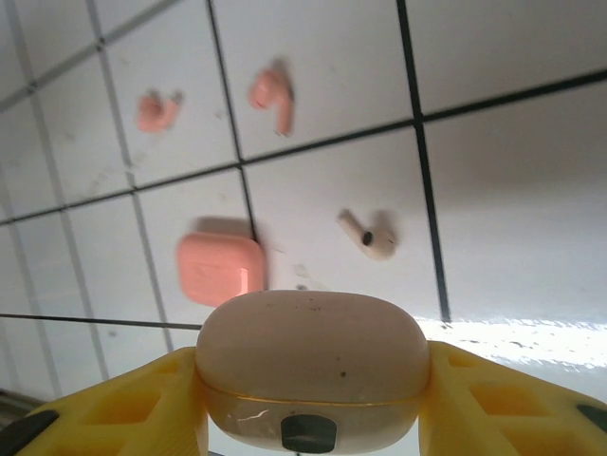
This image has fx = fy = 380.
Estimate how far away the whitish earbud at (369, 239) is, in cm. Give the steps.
Real span ≈ 3.0 cm
Opposite edges: (339, 224), (394, 252)
Apparent span = sqrt((394 - 339)^2 + (252 - 224)^2) = 62 px
Depth = focal length * real span / apparent span = 380 * 3.0 / 62 = 18.4 cm
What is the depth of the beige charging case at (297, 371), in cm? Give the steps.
Real span ≈ 5.0 cm
Opposite edges: (197, 368), (428, 376)
Apparent span = sqrt((428 - 197)^2 + (376 - 368)^2) = 231 px
Depth = focal length * real span / apparent span = 380 * 5.0 / 231 = 8.2 cm
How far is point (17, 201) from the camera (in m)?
0.355
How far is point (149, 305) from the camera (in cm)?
28.1
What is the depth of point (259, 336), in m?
0.078
